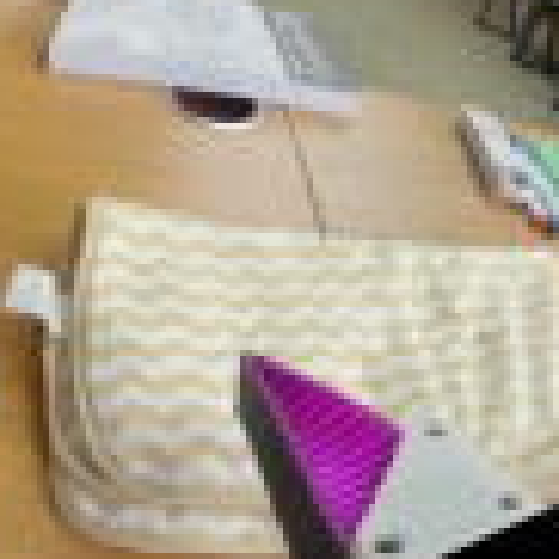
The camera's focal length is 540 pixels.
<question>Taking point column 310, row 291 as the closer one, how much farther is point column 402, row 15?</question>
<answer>Around 297.5 centimeters deeper.</answer>
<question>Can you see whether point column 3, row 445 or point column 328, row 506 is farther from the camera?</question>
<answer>My answer is point column 3, row 445.</answer>
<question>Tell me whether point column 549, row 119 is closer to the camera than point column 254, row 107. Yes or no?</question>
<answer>No.</answer>
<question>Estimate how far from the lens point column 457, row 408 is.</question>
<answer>28.3 centimeters, roughly.</answer>
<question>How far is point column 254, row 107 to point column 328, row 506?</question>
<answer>I get 39.9 centimeters.</answer>
